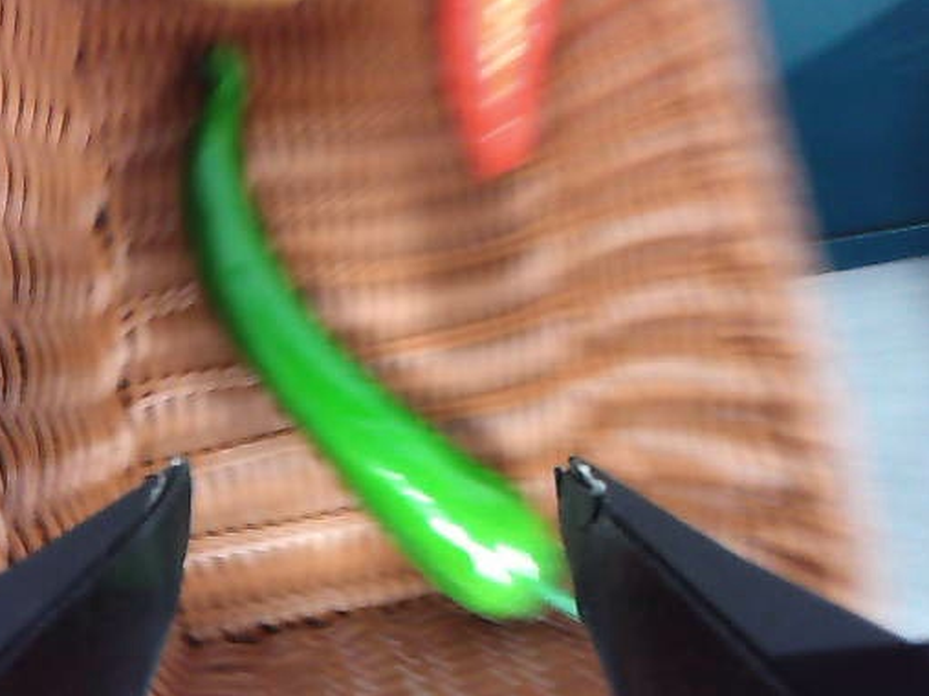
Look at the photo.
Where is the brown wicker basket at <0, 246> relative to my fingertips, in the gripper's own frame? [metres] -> Left by 0.081 m, up by 0.024 m, forward by 0.059 m
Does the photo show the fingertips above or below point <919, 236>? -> Below
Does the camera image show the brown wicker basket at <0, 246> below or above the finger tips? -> Above
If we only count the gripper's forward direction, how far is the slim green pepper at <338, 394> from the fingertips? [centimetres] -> Around 6.4 cm
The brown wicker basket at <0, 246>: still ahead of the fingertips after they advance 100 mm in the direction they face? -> Nope
